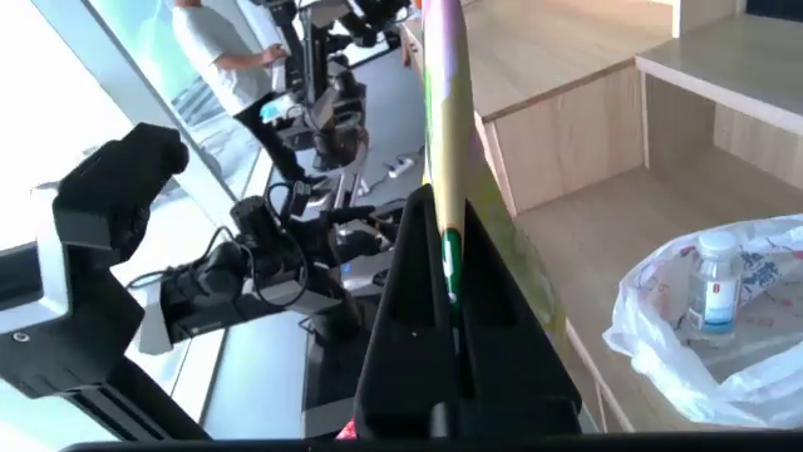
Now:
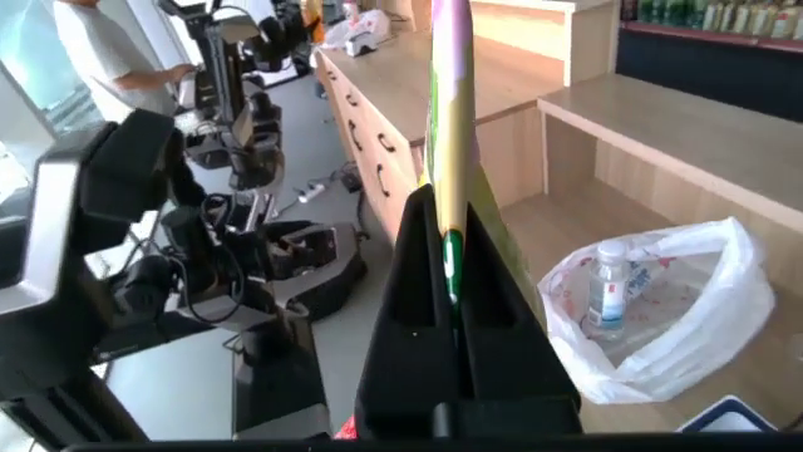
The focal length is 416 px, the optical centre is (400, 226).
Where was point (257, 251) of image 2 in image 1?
[319, 239]
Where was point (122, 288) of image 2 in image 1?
[203, 272]
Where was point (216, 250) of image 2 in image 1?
[281, 238]
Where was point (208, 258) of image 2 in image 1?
[275, 245]
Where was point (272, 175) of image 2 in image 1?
[354, 154]
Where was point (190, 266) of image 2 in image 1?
[257, 254]
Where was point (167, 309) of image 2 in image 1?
[244, 291]
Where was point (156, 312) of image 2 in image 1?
[233, 294]
